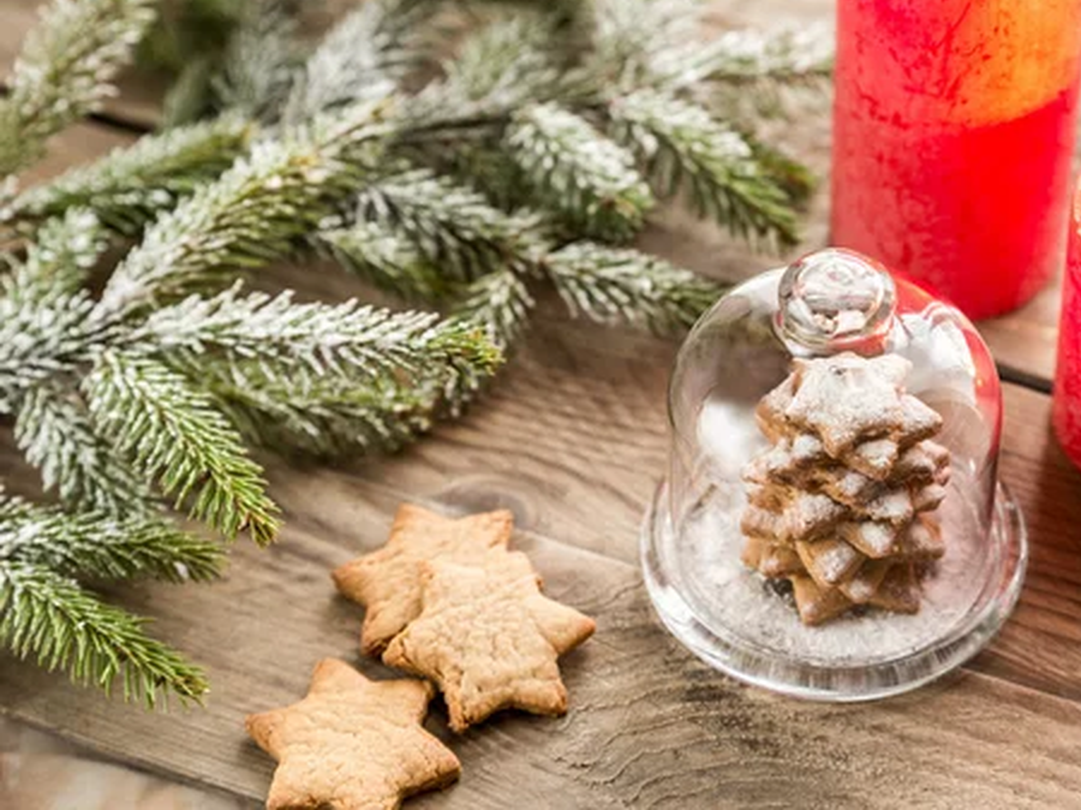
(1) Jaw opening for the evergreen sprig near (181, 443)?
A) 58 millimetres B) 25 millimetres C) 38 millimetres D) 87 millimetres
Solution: B)
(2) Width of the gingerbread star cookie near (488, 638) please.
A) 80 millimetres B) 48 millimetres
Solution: B)
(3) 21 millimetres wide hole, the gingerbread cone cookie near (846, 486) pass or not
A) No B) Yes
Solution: A)
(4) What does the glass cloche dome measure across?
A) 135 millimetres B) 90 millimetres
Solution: B)
